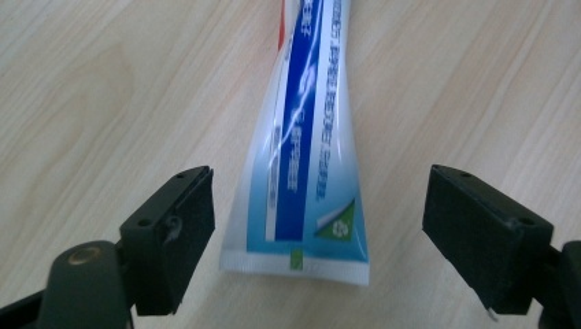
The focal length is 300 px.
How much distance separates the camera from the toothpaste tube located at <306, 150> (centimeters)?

About 11.0 centimeters.

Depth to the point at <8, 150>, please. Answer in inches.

5.7 inches.

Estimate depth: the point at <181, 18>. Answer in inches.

Looks like 6.0 inches.

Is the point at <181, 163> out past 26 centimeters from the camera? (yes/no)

no

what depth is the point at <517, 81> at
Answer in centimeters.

I'd say 14.7 centimeters.

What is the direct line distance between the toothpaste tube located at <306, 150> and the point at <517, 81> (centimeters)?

Best guess: 11.9 centimeters.

